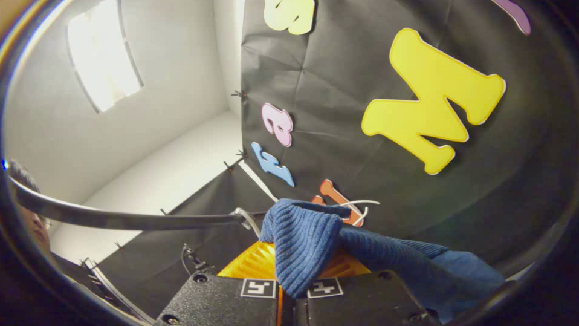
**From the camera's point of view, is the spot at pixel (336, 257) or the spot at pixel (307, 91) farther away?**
The spot at pixel (307, 91) is further.

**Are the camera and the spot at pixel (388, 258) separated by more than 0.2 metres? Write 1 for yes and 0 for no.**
0

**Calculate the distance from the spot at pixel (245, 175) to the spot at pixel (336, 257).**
About 1.336 metres apart.

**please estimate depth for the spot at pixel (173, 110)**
1.867 metres.

